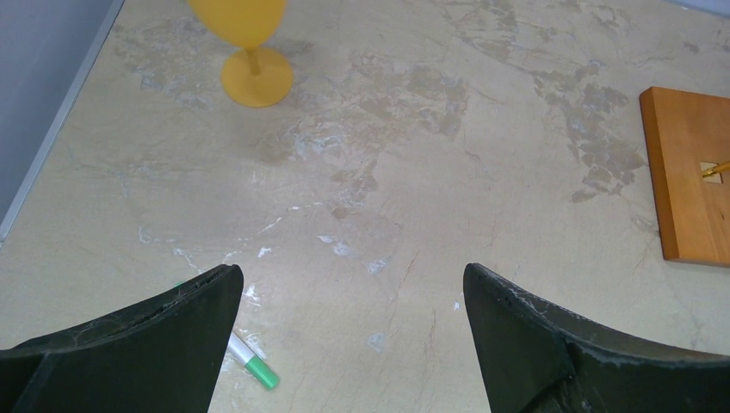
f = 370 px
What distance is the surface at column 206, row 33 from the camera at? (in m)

0.401 m

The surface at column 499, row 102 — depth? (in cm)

43.0 cm

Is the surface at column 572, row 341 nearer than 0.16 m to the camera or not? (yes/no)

Yes

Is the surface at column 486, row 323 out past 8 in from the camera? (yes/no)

No

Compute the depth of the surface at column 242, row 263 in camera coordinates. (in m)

0.341 m

